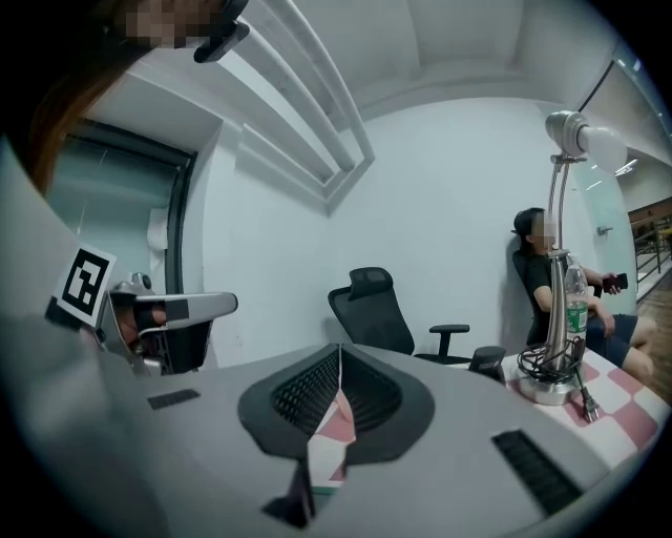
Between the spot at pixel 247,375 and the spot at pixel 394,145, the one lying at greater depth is the spot at pixel 394,145.
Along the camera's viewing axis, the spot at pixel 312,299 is 979 millimeters out.
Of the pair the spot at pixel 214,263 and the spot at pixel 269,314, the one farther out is the spot at pixel 269,314.
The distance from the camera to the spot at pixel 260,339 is 598 millimeters.
